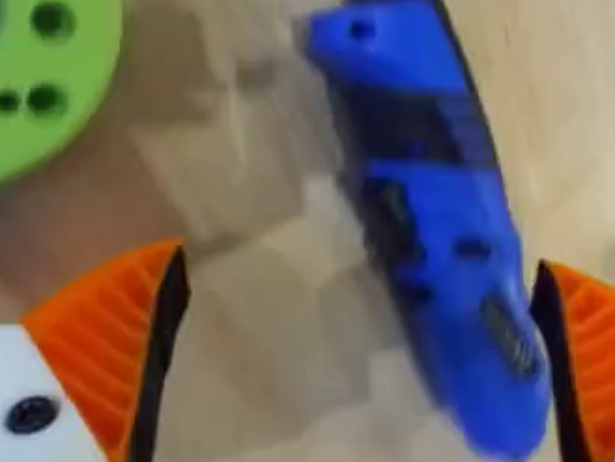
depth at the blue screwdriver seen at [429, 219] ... 21.7cm
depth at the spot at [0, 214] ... 18.7cm
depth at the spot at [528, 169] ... 28.3cm
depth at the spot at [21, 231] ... 19.1cm
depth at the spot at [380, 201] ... 21.9cm
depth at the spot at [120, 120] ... 19.4cm
